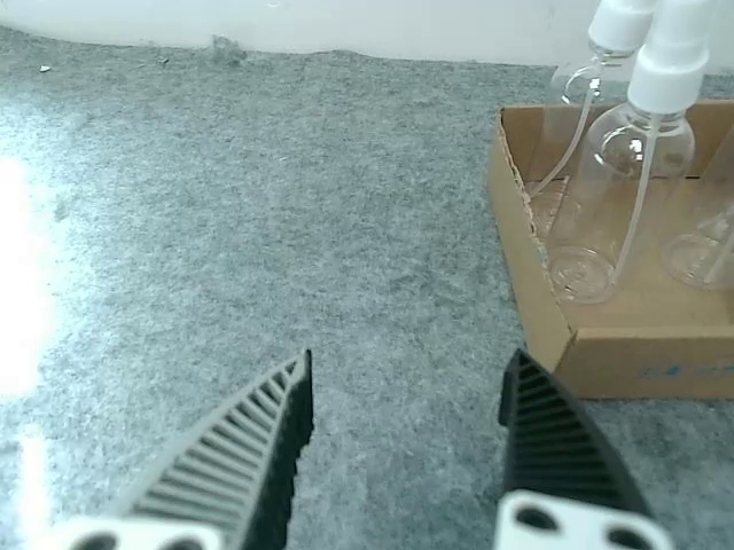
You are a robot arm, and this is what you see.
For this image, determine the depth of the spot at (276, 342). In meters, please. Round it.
0.28 meters
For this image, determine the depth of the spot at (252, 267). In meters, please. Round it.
0.31 meters
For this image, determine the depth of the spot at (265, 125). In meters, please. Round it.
0.40 meters
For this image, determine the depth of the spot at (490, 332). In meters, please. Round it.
0.28 meters
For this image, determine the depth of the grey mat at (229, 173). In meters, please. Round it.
0.36 meters
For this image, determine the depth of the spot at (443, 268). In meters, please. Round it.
0.31 meters
